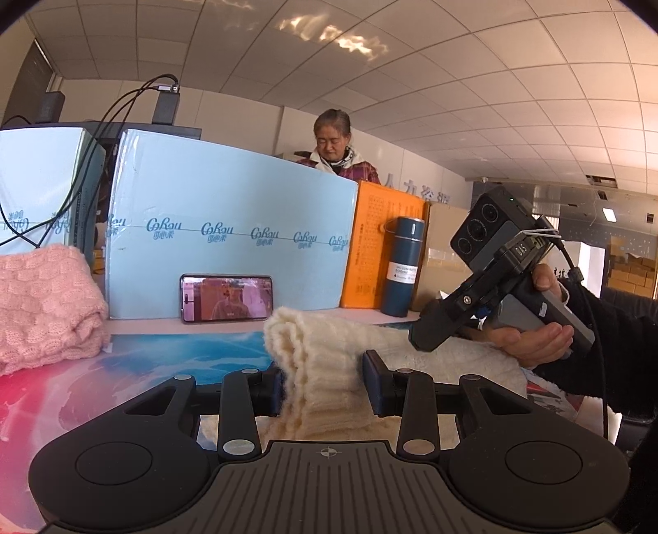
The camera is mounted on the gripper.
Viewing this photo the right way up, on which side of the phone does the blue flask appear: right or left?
right
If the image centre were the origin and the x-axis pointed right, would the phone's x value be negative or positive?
negative
